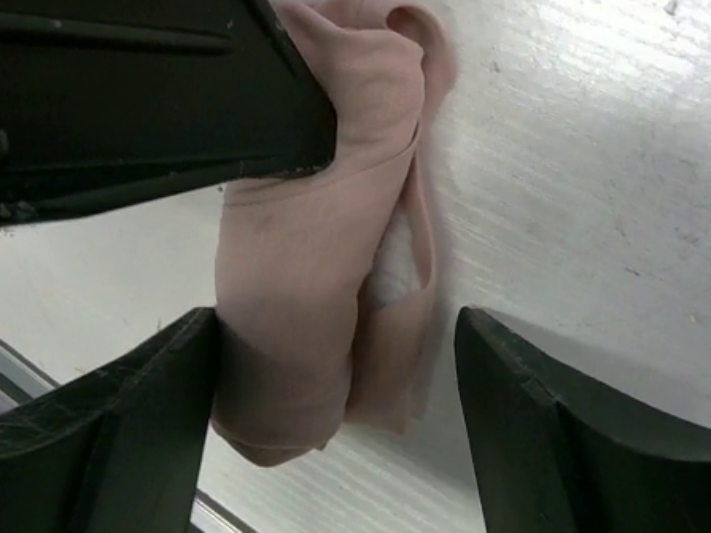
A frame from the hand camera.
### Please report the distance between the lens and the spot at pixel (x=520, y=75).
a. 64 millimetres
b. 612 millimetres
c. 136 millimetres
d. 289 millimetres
c. 136 millimetres

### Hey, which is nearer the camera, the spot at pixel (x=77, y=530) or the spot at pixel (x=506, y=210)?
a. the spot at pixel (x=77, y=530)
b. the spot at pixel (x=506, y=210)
a. the spot at pixel (x=77, y=530)

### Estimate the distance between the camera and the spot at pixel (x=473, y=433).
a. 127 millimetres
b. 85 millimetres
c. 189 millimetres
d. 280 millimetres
a. 127 millimetres

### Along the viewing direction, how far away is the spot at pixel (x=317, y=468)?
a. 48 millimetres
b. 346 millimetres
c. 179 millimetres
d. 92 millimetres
c. 179 millimetres

